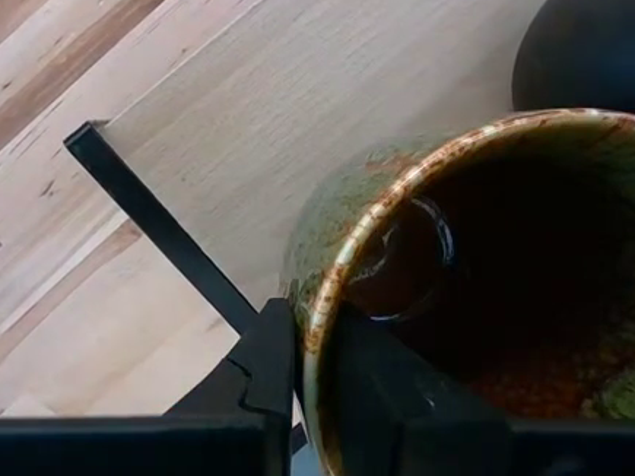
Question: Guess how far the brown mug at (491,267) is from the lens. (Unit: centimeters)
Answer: ~16.9 cm

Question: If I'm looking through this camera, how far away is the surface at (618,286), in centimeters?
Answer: ~12.8 cm

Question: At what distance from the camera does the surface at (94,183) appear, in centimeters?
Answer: ~31.8 cm

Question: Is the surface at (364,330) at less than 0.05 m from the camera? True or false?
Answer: false

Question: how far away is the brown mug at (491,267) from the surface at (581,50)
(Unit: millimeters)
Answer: ~85 mm

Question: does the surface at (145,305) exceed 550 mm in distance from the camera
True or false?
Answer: false

